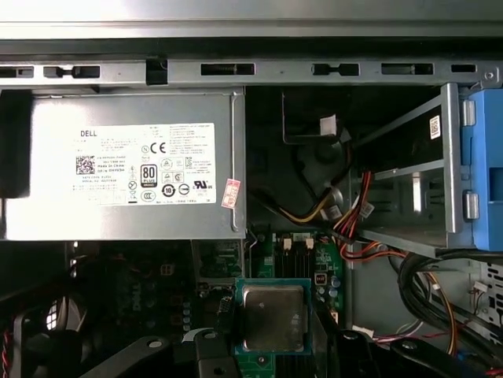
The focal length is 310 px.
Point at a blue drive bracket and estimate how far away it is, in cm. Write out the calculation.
Location: (481, 174)
Edges: (482, 90), (482, 248)
Apparent size = 248 - 90 = 158 px
Physical size ~ 8.0 cm
Depth = focal length * physical size / apparent size = 310 * 8.0 / 158 = 15.7 cm
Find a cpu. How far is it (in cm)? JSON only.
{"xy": [273, 317], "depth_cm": 15.2}
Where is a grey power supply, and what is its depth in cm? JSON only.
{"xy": [126, 177], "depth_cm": 16.4}
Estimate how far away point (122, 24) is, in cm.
15.2
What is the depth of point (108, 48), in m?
0.154
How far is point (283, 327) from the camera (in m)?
0.151
